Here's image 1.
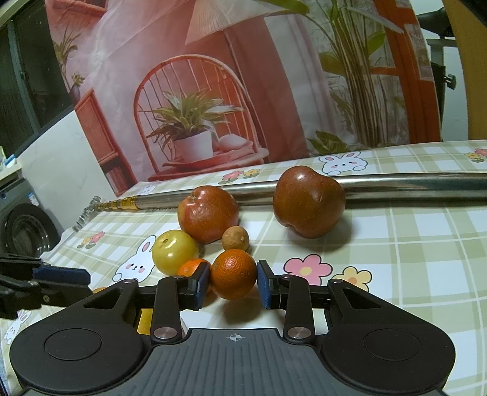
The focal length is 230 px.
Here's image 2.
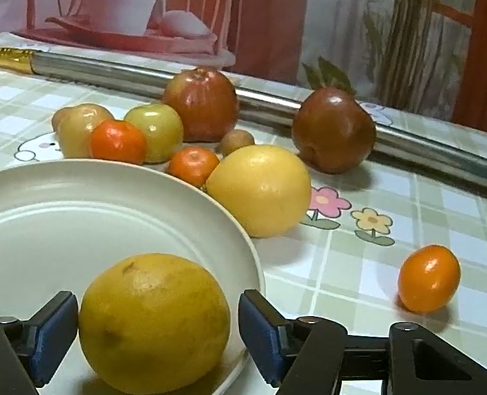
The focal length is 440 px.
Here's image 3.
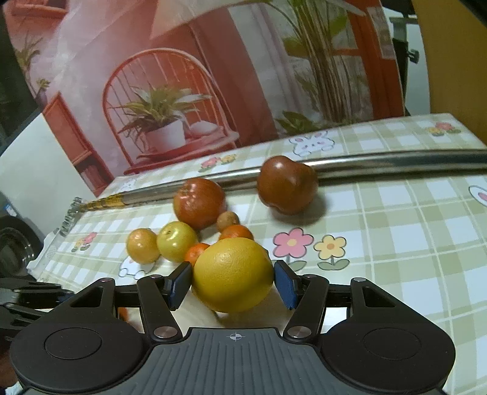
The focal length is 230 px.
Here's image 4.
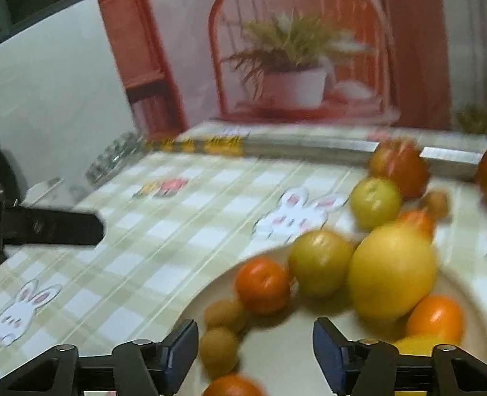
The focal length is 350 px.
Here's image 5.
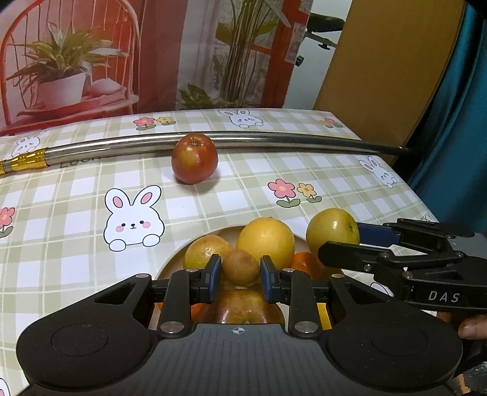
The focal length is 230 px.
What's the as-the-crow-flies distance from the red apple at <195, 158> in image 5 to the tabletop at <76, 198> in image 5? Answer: about 16.4 centimeters
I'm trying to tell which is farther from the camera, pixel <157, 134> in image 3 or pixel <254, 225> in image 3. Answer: pixel <157, 134> in image 3
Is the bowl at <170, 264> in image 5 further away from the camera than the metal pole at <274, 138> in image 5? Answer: no
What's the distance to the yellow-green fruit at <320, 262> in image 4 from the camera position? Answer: about 23.4 centimeters
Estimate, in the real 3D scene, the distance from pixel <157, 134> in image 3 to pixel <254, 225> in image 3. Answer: about 58.6 centimeters
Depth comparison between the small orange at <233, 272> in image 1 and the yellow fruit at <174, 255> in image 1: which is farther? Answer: the yellow fruit
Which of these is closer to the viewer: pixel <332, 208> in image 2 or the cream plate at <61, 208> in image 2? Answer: the cream plate at <61, 208> in image 2
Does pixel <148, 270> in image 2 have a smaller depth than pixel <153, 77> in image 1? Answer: yes
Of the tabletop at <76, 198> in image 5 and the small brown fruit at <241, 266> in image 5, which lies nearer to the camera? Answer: the small brown fruit
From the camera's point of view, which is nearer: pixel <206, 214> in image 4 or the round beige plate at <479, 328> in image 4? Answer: the round beige plate at <479, 328> in image 4
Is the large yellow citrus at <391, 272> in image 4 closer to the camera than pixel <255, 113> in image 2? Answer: yes
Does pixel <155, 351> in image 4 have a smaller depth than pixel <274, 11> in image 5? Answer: yes
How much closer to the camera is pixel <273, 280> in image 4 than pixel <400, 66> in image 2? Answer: 47.9 centimeters
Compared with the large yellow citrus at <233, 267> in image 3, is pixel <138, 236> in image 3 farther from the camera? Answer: yes
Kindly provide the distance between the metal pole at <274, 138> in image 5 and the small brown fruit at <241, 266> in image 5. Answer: about 27.6 centimeters
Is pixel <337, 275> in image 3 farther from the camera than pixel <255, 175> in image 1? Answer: no
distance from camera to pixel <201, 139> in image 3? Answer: about 69.8 centimeters
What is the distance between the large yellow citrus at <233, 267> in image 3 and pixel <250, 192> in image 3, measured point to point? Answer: about 21.3 centimeters
